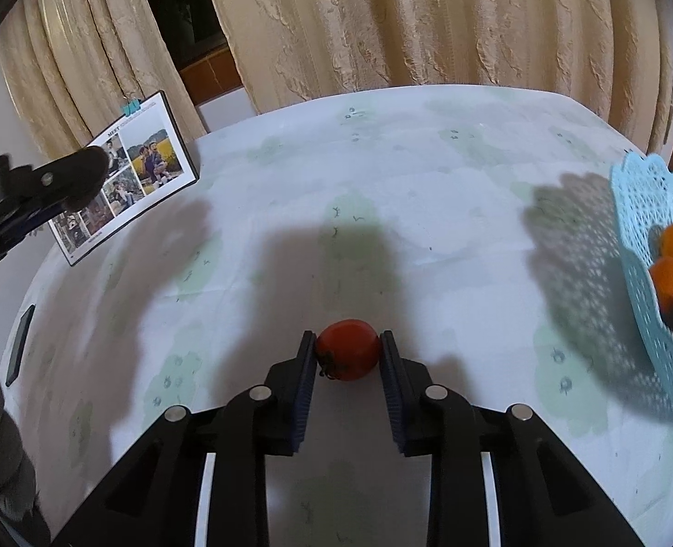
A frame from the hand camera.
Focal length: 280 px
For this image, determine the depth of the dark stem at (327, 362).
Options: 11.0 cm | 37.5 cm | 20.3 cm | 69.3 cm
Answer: 11.0 cm
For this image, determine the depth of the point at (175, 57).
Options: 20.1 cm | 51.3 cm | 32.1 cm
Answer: 51.3 cm
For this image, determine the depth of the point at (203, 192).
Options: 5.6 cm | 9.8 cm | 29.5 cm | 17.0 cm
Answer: 29.5 cm
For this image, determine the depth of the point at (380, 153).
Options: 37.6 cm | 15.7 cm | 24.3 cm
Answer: 24.3 cm
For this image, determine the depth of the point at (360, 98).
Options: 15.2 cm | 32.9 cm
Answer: 32.9 cm
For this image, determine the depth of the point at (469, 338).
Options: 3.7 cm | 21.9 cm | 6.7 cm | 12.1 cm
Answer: 12.1 cm
